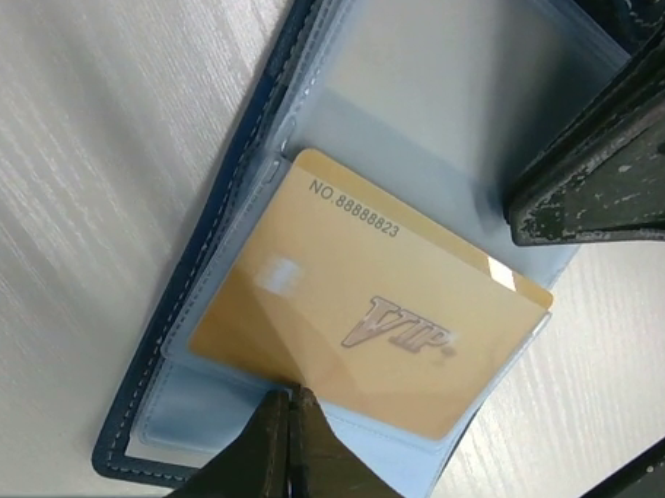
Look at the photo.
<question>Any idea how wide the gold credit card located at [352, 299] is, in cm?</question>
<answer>5.2</answer>
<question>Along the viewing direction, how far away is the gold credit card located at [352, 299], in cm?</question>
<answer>13.7</answer>
